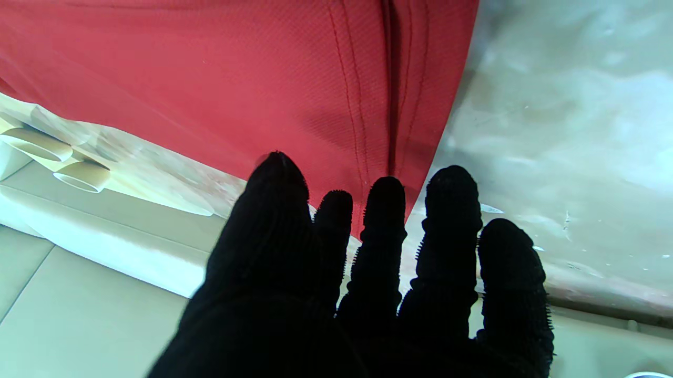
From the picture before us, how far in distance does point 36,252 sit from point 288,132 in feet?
2.203

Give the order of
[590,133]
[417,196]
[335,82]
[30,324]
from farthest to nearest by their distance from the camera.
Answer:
[30,324]
[417,196]
[335,82]
[590,133]

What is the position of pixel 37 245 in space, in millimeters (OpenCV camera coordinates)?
(-587, 101, 547)

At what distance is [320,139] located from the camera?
0.174 meters

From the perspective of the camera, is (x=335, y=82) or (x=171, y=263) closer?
(x=335, y=82)

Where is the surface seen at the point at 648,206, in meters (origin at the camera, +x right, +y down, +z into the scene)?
(0.128, 0.005, 0.117)

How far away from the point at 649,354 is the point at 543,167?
0.444ft

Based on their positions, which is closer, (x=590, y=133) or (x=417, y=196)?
(x=590, y=133)

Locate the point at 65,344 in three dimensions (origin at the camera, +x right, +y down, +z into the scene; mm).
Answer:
(-443, 244, 455)

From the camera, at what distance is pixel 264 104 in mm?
169

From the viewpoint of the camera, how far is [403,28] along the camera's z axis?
3.96 inches

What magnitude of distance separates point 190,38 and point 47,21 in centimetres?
14.3

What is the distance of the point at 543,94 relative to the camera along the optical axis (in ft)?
0.326

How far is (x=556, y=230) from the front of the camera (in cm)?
15.4

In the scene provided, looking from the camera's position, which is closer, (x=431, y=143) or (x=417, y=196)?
(x=431, y=143)

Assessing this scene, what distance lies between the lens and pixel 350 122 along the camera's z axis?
15.0 centimetres

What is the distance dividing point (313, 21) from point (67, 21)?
0.192 meters

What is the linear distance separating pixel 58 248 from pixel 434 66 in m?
0.751

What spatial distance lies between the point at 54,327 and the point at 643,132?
73.0 centimetres

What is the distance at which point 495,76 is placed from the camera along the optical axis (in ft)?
0.333

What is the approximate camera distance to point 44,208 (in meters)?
0.571

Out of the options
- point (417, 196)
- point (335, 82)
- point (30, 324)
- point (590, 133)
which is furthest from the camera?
point (30, 324)

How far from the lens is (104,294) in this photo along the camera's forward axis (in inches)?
19.94
